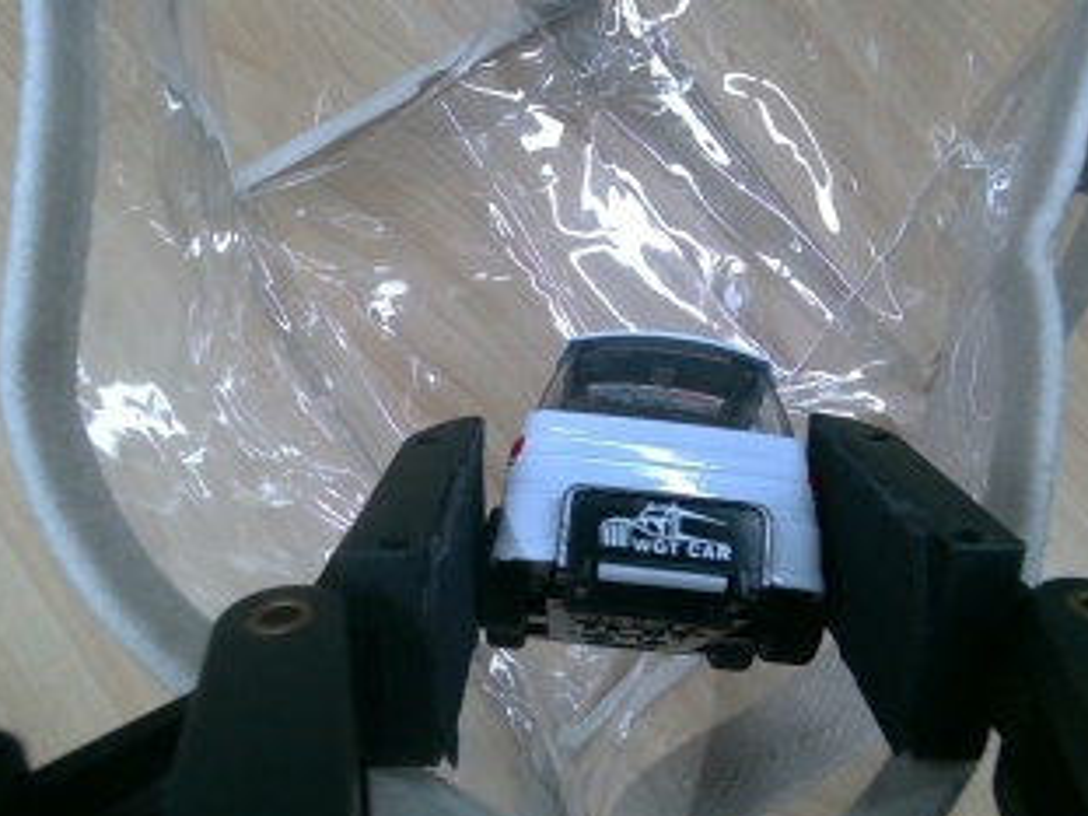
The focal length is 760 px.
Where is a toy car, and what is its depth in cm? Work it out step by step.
Pixel: (655, 488)
Endpoints: (504, 482), (818, 514)
Apparent size = sqrt((818 - 504)^2 + (514 - 482)^2) = 316 px
Real size: about 3.9 cm
Depth = focal length * real size / apparent size = 760 * 3.9 / 316 = 9.4 cm
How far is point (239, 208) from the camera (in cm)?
29.0
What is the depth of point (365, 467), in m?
0.27
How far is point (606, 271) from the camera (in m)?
0.29
